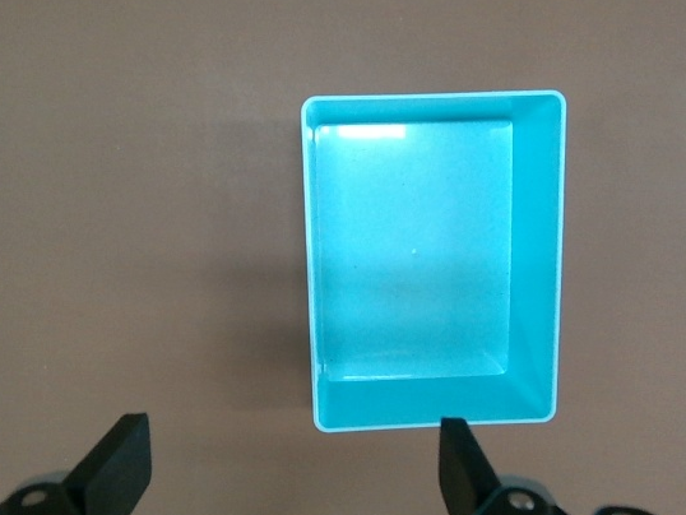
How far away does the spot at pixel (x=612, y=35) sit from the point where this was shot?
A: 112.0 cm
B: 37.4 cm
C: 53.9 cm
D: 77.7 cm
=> C
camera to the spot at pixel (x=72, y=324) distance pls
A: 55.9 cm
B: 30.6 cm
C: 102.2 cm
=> A
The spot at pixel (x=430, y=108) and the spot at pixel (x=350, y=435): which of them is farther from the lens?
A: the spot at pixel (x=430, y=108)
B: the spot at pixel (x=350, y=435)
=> B
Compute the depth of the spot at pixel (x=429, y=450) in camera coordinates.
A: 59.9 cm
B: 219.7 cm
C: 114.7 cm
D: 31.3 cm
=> A
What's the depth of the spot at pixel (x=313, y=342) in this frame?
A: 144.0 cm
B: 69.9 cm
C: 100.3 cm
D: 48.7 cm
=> D
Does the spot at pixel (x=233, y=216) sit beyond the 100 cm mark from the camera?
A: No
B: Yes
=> A
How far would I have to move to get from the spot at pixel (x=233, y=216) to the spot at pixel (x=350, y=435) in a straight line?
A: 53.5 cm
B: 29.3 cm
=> B
